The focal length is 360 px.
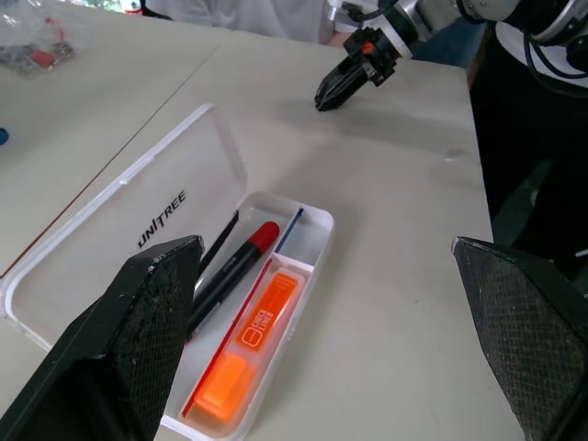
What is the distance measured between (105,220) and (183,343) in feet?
0.48

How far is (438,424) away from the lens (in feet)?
0.75

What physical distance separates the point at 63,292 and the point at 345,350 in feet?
0.59

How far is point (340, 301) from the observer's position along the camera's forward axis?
285mm

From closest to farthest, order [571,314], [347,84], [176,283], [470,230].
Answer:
[571,314]
[176,283]
[470,230]
[347,84]

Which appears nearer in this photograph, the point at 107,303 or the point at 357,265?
the point at 107,303

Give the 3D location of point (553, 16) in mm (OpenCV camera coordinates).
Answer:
(250, -198, 345)

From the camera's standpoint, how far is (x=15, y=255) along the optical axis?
0.29 meters

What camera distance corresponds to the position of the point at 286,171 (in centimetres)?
38.1

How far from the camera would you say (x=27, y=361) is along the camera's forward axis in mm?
235

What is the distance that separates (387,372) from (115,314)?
22.8 cm

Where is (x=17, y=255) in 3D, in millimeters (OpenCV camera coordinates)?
(-223, 27, 291)

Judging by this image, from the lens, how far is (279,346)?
24.3 cm

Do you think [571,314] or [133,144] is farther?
[133,144]

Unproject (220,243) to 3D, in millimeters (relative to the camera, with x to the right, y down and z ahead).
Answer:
(-61, 18, 303)

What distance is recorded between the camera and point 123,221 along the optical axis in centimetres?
21.6

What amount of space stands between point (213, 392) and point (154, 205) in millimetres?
124

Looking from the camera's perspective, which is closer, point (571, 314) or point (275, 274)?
point (571, 314)

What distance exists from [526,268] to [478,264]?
0.02 m

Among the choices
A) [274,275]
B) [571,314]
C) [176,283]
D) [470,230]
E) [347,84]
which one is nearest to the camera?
[571,314]

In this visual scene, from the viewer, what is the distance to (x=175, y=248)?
3.28 inches

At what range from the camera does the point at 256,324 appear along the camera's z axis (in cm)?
25.3

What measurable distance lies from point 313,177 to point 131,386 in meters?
0.33
